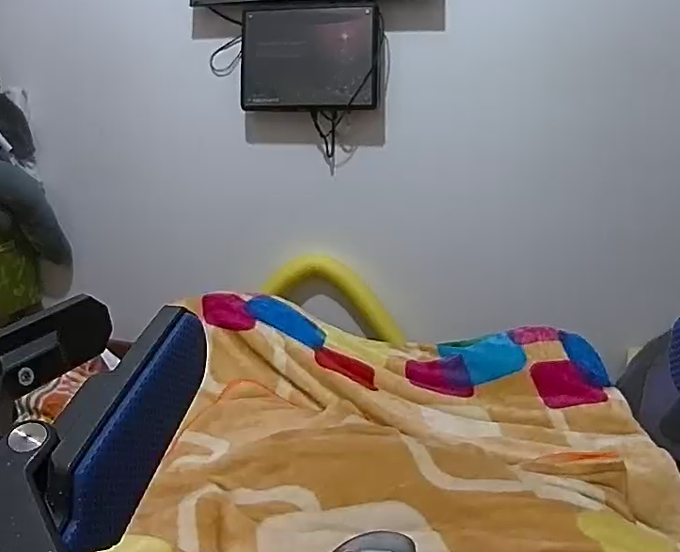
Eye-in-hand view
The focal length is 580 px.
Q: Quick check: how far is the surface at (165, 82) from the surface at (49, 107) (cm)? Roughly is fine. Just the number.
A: 47
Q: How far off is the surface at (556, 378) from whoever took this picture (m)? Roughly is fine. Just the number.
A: 0.88
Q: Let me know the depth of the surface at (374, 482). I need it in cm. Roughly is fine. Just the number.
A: 57
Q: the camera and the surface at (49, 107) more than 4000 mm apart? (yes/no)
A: no
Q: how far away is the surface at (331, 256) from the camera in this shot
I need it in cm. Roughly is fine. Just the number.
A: 171
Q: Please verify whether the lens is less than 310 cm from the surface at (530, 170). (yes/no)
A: yes
